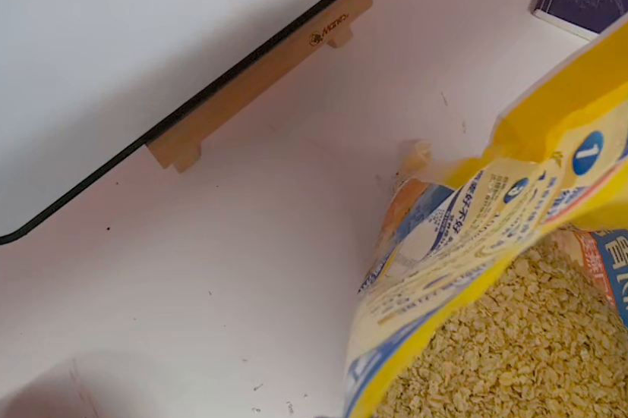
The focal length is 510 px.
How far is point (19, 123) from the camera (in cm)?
28.1
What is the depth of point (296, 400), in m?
0.334
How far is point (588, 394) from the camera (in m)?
0.230
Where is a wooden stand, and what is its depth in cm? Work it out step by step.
Position in the image: (329, 29)
Endpoints: (158, 163), (371, 0)
Size in pixels = √((371 − 158)² + (163 − 0)²) = 268 px
True size ≈ 18.7 cm
Depth = focal length × true size ÷ size in pixels = 510 × 18.7 ÷ 268 = 35.6 cm
